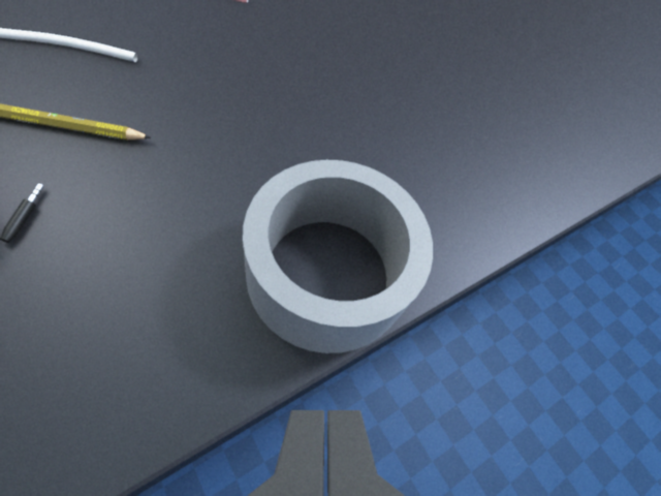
Prompt: Is the pencil at pixel <69, 123> nearer to the camera than the plug at pixel <21, 216>, or the other way round?
Options: the plug | the pencil
Response: the plug

Prompt: how far between the plug at pixel <21, 216> and the pencil at pixel <69, 123>
Options: 3 inches | 2 inches
Response: 3 inches

Prompt: How much farther than the spot at <294, 129> is the spot at <592, 123> from the camera?
Options: 10 inches | 2 inches | 5 inches | 1 inch
Response: 2 inches

